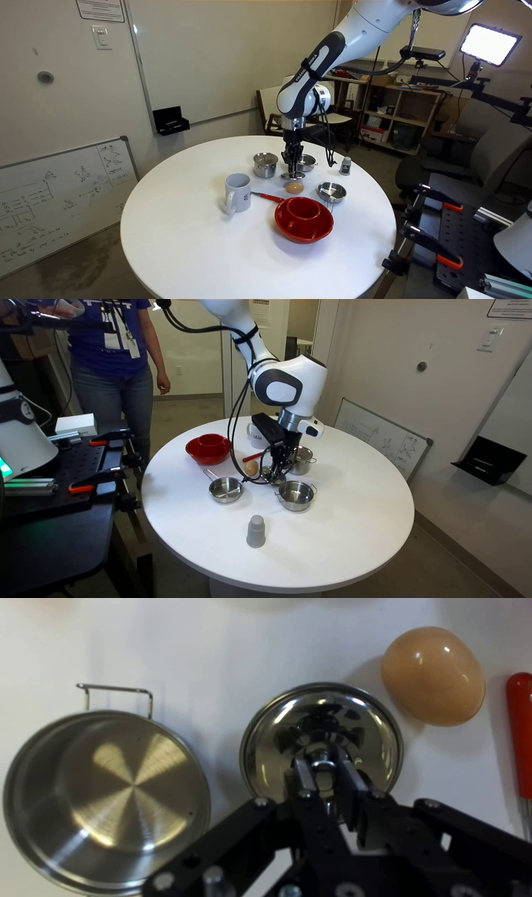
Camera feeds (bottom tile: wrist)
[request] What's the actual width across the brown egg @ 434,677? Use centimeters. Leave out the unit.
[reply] 5.9
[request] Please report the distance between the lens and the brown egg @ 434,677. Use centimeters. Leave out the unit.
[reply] 15.7
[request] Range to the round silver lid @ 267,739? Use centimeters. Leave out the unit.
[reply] 17.4
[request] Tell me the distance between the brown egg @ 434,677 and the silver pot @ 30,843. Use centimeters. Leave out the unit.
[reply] 22.1
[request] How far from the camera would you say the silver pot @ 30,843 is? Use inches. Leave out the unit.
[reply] 6.1
